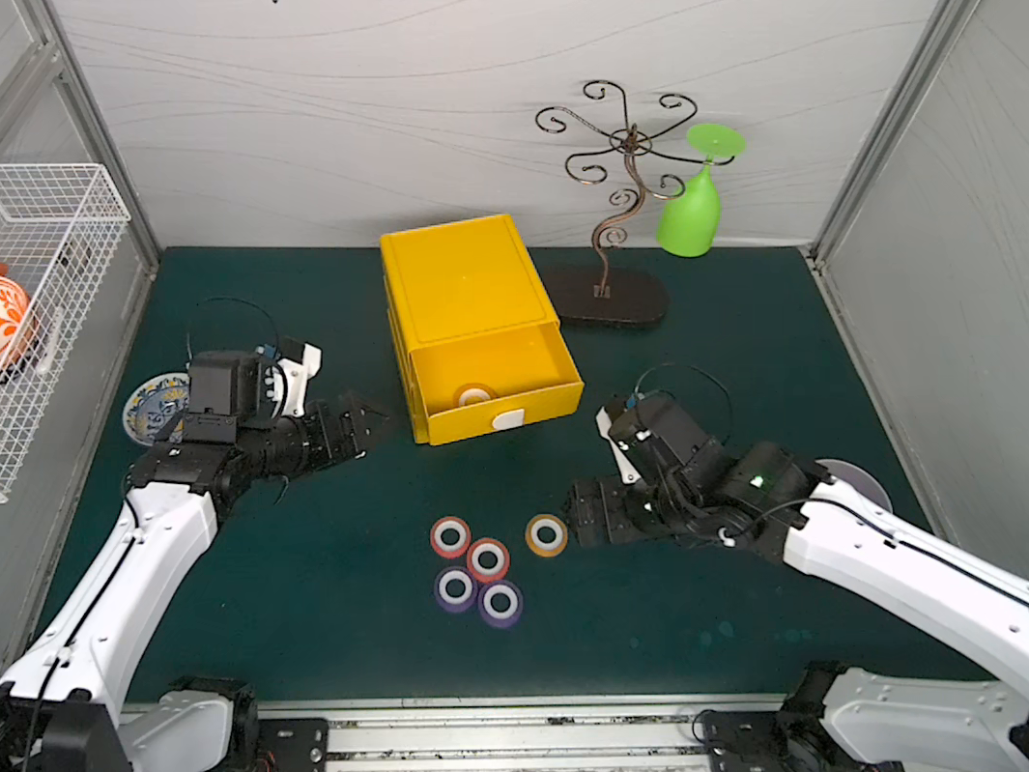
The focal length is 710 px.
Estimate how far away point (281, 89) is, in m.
1.023
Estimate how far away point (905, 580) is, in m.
0.476
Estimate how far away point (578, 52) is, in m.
0.996
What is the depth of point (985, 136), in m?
0.903
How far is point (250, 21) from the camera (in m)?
0.941
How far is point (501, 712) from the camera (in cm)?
78.3
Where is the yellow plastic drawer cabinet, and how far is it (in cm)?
(477, 334), 82.5 cm
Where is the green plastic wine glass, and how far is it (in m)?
(686, 221), 0.973 m
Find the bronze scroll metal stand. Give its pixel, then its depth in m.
(604, 289), 1.162 m
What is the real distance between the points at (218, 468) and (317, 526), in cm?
37.3
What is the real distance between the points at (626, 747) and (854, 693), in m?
0.256
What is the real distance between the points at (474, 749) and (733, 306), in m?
0.758
